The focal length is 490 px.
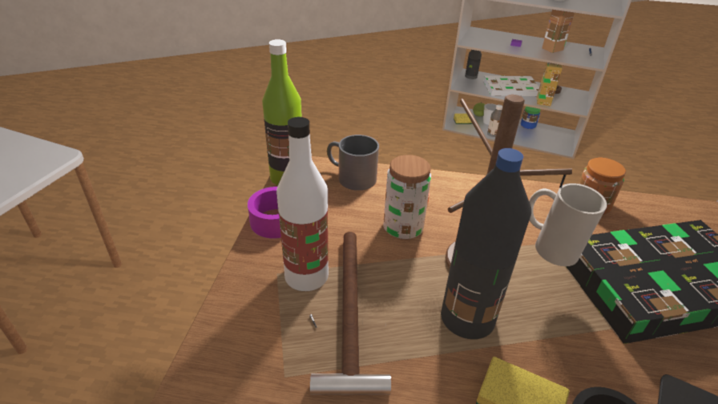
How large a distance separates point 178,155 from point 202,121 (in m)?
0.331

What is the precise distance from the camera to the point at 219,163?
2225 millimetres

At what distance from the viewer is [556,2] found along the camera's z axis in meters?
2.056

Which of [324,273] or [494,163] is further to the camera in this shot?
[324,273]

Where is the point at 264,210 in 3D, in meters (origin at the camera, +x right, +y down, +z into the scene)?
(-0.191, 0.017, 0.977)

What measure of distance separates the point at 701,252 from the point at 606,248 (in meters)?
0.167

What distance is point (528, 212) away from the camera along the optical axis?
623 mm

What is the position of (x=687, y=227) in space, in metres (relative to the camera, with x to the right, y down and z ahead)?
(0.608, 0.047, 0.899)

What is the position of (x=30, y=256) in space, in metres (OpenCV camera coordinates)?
(-1.169, 0.196, 1.732)

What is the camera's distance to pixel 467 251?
660 millimetres

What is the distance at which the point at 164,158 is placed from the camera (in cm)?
224.8

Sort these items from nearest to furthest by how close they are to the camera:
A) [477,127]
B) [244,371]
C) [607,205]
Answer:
[244,371] → [477,127] → [607,205]

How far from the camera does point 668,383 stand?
69.5 centimetres

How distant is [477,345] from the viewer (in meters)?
0.746

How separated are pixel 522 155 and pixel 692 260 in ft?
1.526

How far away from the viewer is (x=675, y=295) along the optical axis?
2.515 ft

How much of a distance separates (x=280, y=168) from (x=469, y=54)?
5.614 feet

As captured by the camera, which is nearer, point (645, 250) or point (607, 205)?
point (645, 250)

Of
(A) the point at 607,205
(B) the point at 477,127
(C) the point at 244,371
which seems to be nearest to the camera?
(C) the point at 244,371

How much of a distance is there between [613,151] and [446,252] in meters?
1.918

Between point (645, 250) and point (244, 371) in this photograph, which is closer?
point (244, 371)

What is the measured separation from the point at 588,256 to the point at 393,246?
13.32 inches

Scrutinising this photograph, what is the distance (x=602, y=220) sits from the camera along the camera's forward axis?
3.252 ft
